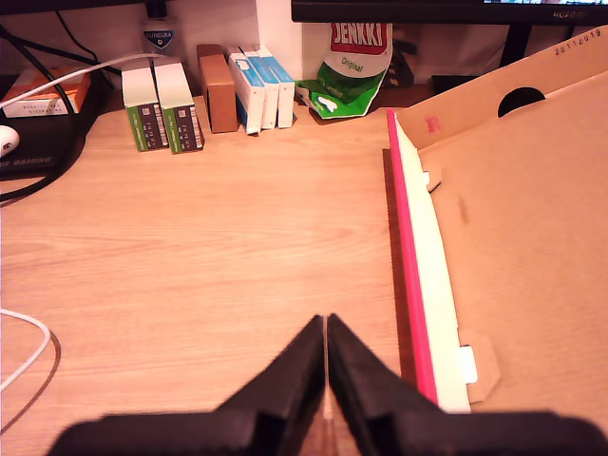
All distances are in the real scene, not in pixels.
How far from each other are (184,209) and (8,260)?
133 millimetres

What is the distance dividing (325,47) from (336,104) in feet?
0.325

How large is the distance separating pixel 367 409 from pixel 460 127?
13.99 inches

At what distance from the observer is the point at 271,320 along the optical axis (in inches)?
10.90

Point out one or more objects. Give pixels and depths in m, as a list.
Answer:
- green snack bag [348, 67]: 0.548 m
- pale wooden desk [190, 256]: 0.324 m

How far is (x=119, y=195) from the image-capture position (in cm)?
39.0

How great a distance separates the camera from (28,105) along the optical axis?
459mm

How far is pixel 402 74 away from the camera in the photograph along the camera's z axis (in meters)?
0.592

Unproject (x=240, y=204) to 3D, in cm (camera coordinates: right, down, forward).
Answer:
(-6.5, -2.8, 37.7)

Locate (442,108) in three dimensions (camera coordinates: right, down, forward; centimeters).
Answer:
(11.3, -11.4, 38.2)

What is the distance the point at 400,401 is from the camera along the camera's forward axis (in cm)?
8.1

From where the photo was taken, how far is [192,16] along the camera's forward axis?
1.753ft

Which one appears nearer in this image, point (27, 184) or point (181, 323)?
point (181, 323)

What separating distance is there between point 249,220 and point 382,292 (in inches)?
5.13

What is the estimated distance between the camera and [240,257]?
324mm

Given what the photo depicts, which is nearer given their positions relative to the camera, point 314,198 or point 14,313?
point 14,313

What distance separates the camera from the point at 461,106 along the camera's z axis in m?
0.377

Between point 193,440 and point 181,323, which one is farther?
point 181,323
